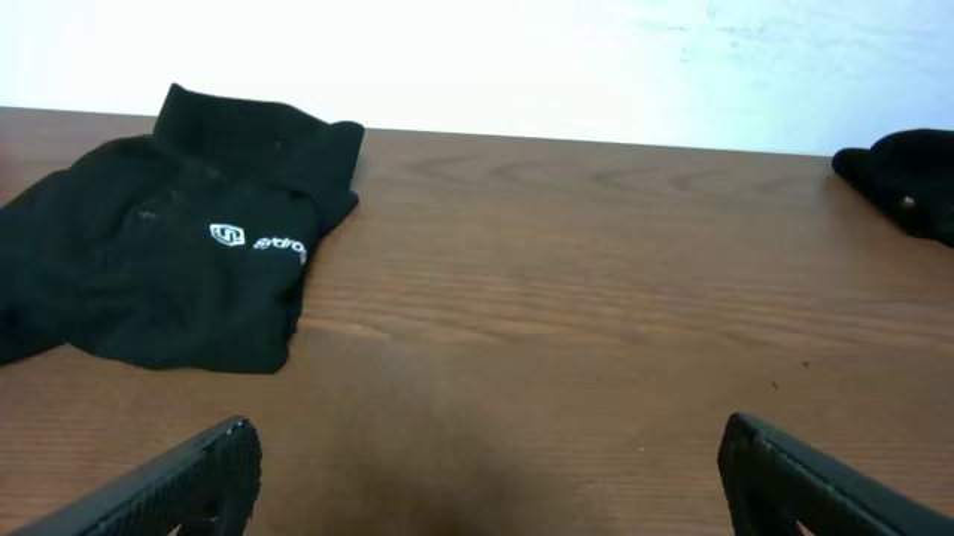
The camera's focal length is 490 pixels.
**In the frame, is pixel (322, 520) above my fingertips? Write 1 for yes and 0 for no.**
0.

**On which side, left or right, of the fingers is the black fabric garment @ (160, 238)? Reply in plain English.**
Relative to the end effector, the black fabric garment @ (160, 238) falls on the left.

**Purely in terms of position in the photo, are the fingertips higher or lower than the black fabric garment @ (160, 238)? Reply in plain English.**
The fingertips are lower in the photo.

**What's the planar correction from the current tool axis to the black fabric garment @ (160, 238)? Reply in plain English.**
The sideways and vertical offset from the gripper's axis to the black fabric garment @ (160, 238) is 8.5 inches left and 2.0 inches down.

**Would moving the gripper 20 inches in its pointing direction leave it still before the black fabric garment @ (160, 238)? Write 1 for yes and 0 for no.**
0

